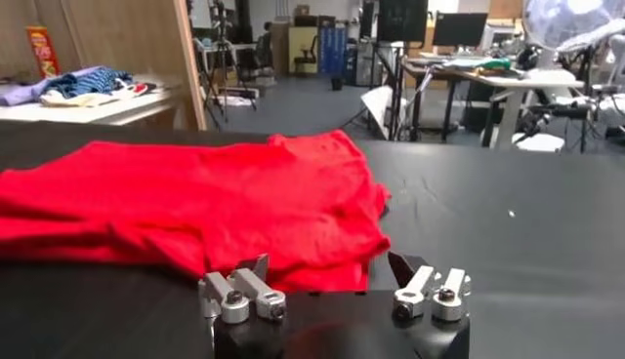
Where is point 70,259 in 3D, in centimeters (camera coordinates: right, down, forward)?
(-22.9, 7.0, 29.8)

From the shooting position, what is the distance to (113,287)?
27.0cm

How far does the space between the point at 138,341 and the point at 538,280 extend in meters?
0.320

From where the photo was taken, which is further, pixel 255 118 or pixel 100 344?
pixel 255 118

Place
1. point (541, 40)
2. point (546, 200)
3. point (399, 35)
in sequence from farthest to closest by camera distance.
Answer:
point (399, 35) → point (541, 40) → point (546, 200)

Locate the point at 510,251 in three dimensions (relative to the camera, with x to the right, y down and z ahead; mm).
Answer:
(189, 64, 309)

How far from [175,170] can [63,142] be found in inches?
11.90

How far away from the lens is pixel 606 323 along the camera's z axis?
0.234m

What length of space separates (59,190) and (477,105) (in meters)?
3.799

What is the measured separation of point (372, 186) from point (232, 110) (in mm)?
4068

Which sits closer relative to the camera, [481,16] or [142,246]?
[142,246]

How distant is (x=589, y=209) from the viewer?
14.83 inches

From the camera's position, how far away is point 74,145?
57.7 cm

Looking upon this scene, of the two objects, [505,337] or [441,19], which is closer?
[505,337]

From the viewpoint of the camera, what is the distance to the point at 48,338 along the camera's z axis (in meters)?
0.227

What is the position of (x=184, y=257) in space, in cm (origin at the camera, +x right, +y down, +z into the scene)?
(-11.4, 6.3, 27.8)

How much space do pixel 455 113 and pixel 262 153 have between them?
11.798 feet

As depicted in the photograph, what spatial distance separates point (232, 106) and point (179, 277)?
14.221ft

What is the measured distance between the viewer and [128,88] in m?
1.027

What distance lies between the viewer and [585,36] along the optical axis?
1.179 metres

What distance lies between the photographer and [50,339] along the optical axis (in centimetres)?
22.6

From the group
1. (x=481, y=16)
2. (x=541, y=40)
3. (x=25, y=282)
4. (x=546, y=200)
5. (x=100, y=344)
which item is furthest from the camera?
(x=481, y=16)

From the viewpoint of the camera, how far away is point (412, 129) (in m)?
2.125
